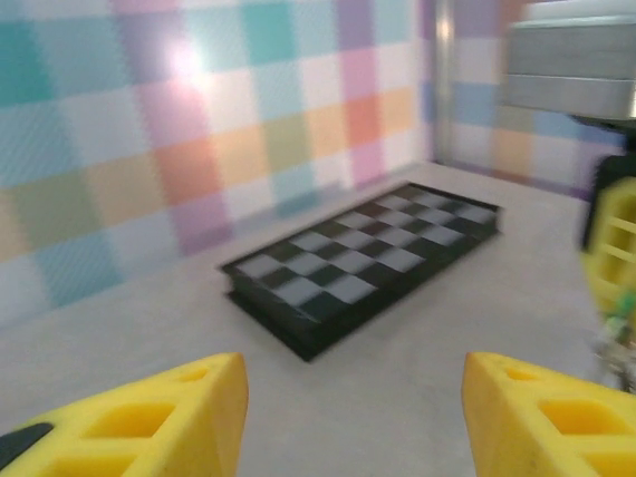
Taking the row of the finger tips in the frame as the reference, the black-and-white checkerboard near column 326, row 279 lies above it.
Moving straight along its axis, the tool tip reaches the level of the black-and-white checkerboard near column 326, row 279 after 0.346 metres.
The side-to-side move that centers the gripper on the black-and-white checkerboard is 0.028 metres to the left.
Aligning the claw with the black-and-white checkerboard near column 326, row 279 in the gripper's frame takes 0.028 metres to the left and 0.216 metres down.
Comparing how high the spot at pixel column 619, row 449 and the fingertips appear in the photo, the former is lower.
